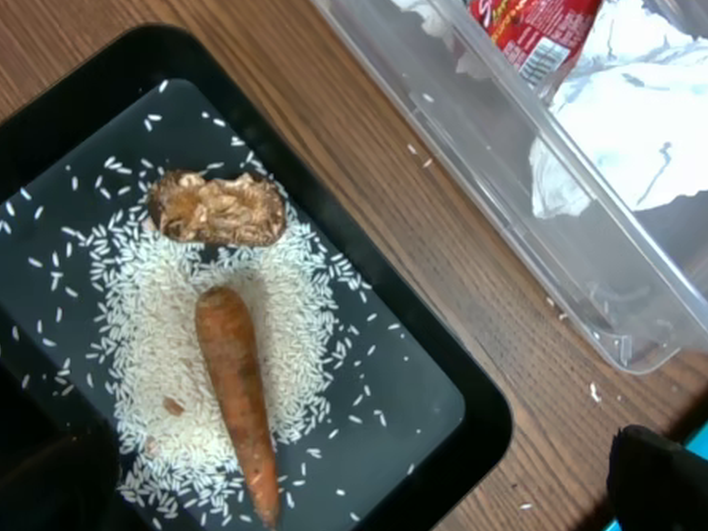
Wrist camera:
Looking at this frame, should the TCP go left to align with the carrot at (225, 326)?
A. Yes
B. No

A. Yes

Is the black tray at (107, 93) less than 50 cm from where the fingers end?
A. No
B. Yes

B. Yes

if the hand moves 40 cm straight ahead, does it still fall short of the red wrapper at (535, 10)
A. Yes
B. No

B. No

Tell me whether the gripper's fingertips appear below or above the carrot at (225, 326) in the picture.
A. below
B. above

A. below

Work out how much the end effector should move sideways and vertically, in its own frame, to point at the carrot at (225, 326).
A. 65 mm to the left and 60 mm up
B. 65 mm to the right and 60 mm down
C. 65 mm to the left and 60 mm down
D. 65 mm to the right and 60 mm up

C. 65 mm to the left and 60 mm down

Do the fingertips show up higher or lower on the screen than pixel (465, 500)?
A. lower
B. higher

B. higher

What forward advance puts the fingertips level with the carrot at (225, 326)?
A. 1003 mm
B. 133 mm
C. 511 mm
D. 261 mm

B. 133 mm

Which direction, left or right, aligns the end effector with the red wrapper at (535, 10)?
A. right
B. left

A. right

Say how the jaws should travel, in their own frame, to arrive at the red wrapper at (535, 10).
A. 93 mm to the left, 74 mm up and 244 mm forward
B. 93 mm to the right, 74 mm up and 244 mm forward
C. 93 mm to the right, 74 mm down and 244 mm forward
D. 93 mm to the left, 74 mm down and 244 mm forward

B. 93 mm to the right, 74 mm up and 244 mm forward

